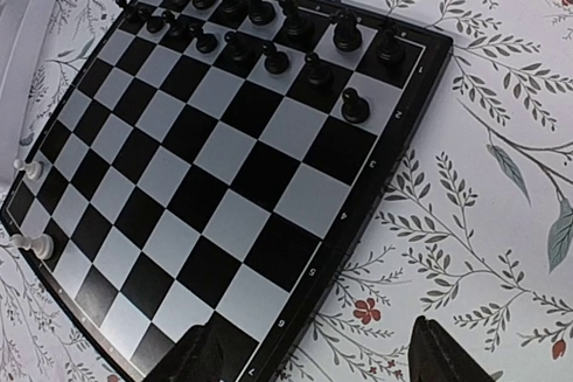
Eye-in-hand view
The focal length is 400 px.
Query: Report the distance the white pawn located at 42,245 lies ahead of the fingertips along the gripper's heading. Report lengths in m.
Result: Roughly 0.122 m.
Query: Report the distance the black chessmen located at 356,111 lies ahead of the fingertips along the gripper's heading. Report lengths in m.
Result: Roughly 0.139 m.
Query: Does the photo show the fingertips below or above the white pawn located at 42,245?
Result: The fingertips appear below the white pawn located at 42,245 in the photo.
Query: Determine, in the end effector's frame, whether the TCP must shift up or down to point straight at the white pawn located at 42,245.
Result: In gripper coordinates, the vertical direction toward the white pawn located at 42,245 is down.
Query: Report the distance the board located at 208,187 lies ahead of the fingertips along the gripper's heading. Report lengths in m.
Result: Roughly 0.134 m.
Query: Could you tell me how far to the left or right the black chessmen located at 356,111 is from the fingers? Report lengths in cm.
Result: 2.6 cm right to line up with the black chessmen located at 356,111.
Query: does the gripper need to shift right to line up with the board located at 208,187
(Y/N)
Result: N
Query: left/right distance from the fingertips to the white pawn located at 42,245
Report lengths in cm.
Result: 19.4 cm left, more or less.
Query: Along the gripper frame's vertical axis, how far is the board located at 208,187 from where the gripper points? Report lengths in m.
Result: The up/down move of the end effector in its own frame that lines it up with the board located at 208,187 is 0.037 m down.
